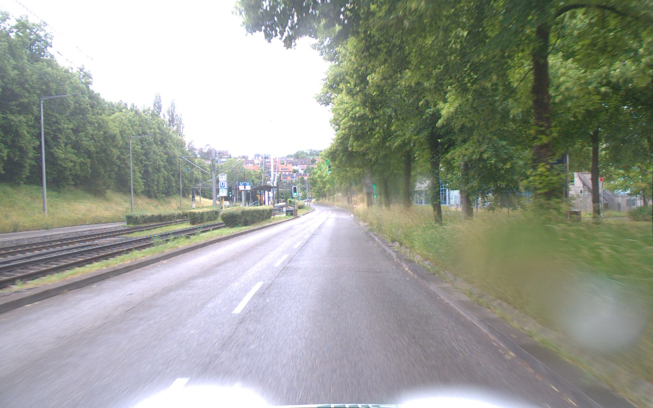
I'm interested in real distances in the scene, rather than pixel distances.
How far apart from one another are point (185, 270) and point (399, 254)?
6.33m

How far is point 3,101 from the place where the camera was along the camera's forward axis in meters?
51.0

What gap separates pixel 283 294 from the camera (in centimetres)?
961

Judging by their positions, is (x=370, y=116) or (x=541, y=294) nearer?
(x=541, y=294)

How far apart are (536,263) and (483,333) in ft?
3.36

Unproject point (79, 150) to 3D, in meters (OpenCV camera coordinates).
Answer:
(-30.06, -5.69, 65.41)

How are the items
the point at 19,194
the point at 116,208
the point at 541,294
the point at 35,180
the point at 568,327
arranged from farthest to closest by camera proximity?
the point at 116,208 > the point at 35,180 > the point at 19,194 > the point at 541,294 > the point at 568,327

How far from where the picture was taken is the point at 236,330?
686 centimetres

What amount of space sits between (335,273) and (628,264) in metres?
8.14

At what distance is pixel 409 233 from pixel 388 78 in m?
6.79

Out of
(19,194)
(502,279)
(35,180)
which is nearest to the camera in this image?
(502,279)

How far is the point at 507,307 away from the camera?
7326 mm

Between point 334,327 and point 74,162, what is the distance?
60.6m

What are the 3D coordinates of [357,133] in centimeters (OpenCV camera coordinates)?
(120, -298, 2561)

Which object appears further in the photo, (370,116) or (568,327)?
(370,116)

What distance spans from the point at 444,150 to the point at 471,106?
209 inches

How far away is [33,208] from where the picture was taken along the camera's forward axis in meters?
48.1

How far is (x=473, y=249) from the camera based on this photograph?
30.8 feet

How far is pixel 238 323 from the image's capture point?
731 centimetres

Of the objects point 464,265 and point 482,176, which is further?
point 482,176

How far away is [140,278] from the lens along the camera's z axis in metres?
11.9

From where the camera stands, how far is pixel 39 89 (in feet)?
174

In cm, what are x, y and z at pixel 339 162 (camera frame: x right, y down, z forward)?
(50, -256, 3830)
